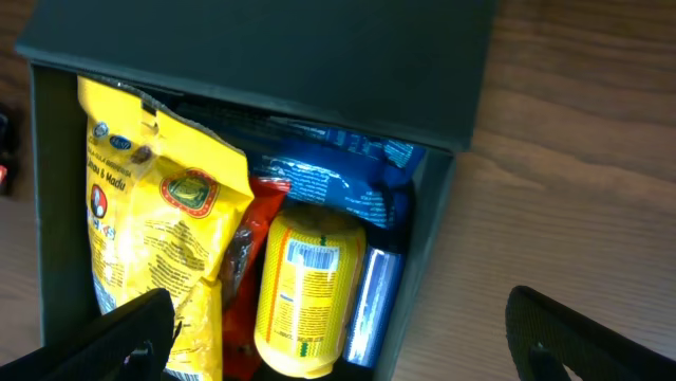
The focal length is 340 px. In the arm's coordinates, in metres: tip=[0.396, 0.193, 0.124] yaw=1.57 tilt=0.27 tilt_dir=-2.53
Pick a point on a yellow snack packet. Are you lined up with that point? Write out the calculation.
Yellow snack packet: pixel (170, 196)
Where the gripper would land: (363, 215)
Gap right in the picture ≈ -0.088 m
Gap up in the picture ≈ 0.016 m
Picture right, in the arm's axes = (cos(yaw), sin(yaw)) = (cos(1.57), sin(1.57)) = (0.001, 1.000)
Picture up, in the arm's axes = (-sin(yaw), cos(yaw)) = (-1.000, 0.001)
Move = gap right × picture right + gap up × picture up = -0.088 × (0.001, 1.000) + 0.016 × (-1.000, 0.001) = (-0.016, -0.088) m
Target = tip + move = (0.396, 0.193) + (-0.016, -0.088) = (0.380, 0.105) m
Distance to move = √((-0.016)² + (-0.088)²) = 0.089 m
Lined up (within 0.02 m)? 0.089 ≥ 0.02, so no
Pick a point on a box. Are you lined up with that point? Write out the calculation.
Box: pixel (367, 67)
Where the gripper would land: (363, 215)
Gap right in the picture ≈ 0.003 m
Gap up in the picture ≈ 0.073 m
Picture right, in the arm's axes = (cos(yaw), sin(yaw)) = (cos(1.57), sin(1.57)) = (0.001, 1.000)
Picture up, in the arm's axes = (-sin(yaw), cos(yaw)) = (-1.000, 0.001)
Move = gap right × picture right + gap up × picture up = 0.003 × (0.001, 1.000) + 0.073 × (-1.000, 0.001) = (-0.073, 0.003) m
Target = tip + move = (0.396, 0.193) + (-0.073, 0.003) = (0.323, 0.196) m
Distance to move = √((-0.073)² + 0.003²) = 0.073 m
Lined up (within 0.02 m)? 0.073 ≥ 0.02, so no
